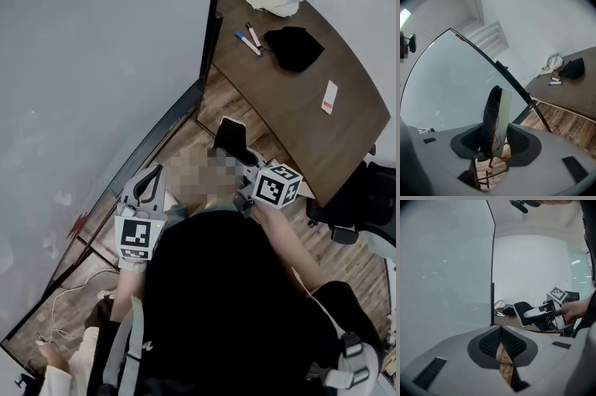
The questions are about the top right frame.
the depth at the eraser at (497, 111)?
82 millimetres
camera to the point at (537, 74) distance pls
723 millimetres
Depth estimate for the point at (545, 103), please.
366 millimetres
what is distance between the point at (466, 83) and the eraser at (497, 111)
274 millimetres
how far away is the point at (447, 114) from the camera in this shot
267 millimetres
